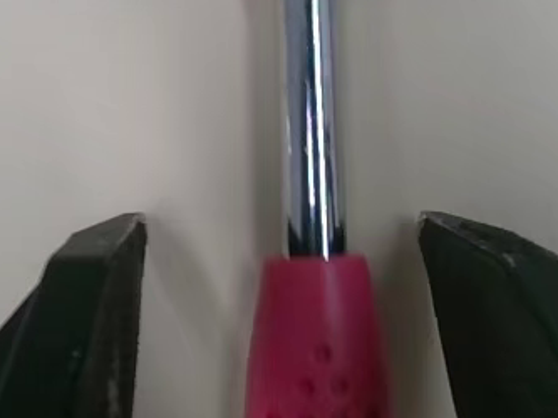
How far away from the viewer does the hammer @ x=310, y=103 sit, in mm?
100 millimetres
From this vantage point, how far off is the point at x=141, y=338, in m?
0.099 metres
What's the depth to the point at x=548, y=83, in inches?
4.1 inches
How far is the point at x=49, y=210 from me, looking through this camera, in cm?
10.1 centimetres
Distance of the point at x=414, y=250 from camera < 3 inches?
Nope
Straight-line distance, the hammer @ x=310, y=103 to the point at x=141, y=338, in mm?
44 millimetres
